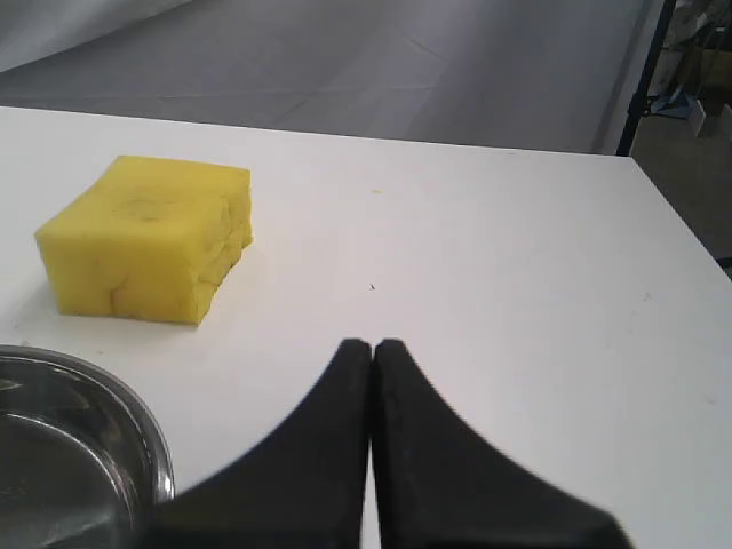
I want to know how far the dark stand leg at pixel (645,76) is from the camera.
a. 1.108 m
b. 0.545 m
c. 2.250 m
a
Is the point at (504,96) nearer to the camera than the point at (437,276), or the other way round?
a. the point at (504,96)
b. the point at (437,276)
b
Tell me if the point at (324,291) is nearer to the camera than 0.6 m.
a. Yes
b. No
a
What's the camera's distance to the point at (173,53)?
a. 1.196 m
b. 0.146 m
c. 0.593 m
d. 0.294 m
a
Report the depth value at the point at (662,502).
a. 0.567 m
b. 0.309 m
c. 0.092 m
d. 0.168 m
b
